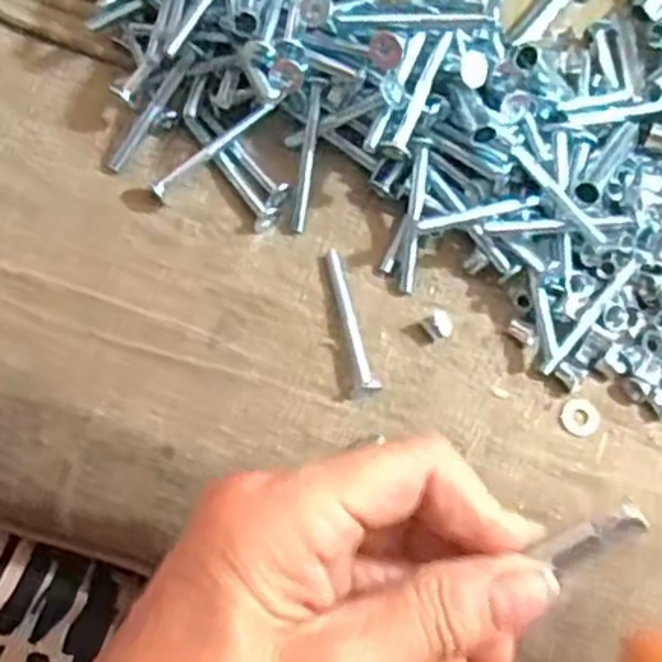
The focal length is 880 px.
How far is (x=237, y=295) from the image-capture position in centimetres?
31.2

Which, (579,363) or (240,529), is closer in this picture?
(240,529)

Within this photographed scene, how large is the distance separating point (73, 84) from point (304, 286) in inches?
4.76

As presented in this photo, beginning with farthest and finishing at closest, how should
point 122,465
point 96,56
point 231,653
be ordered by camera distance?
1. point 96,56
2. point 122,465
3. point 231,653

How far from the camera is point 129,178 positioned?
13.00 inches

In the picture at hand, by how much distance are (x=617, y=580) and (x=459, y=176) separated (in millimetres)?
151

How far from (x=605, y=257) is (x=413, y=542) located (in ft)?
0.445

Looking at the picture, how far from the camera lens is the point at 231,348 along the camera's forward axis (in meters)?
0.312

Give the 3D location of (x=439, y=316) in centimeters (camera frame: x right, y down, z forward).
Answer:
(3.9, -0.5, 30.9)

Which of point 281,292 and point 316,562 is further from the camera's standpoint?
point 281,292

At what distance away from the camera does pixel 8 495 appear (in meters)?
0.305

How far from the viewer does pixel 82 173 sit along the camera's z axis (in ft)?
1.074

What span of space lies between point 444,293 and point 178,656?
17.2 cm

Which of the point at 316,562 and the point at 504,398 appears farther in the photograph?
the point at 504,398

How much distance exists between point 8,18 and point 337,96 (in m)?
0.134

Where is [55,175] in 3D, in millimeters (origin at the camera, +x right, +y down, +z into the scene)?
(-101, -57, 325)

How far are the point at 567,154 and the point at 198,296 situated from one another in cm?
14.4

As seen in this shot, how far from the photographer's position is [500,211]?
12.53 inches

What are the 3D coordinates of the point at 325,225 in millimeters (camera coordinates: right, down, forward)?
(-2, -39, 327)

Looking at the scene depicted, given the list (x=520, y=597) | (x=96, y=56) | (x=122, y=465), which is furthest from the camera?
(x=96, y=56)

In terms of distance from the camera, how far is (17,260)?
12.60 inches

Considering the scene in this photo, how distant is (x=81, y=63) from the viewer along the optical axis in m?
0.344

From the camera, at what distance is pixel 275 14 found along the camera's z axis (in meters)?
0.308
